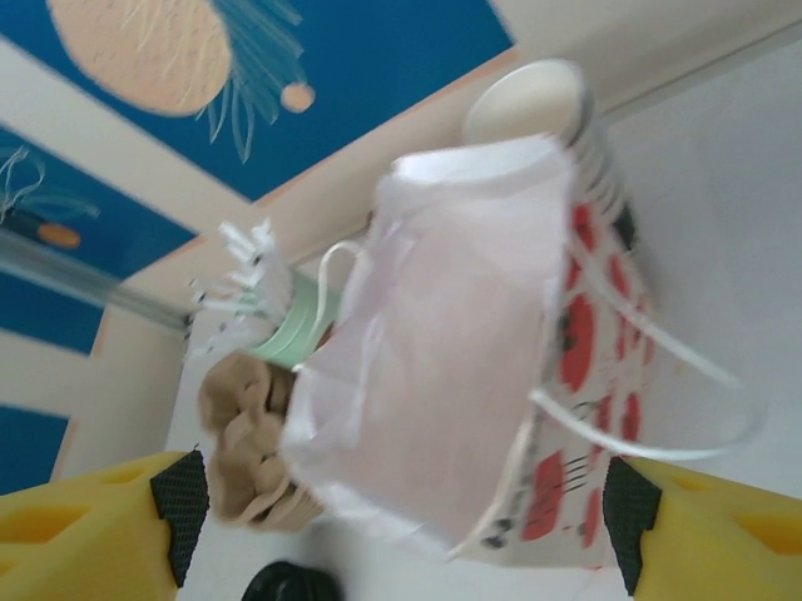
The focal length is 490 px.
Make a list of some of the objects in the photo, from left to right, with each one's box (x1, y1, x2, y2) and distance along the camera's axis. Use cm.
1. blue wall art: [0, 0, 511, 200], 55.3 cm
2. blue wall art: [0, 126, 194, 279], 70.7 cm
3. brown cardboard cup carrier: [199, 353, 322, 532], 62.5 cm
4. light green bucket: [251, 272, 340, 369], 51.8 cm

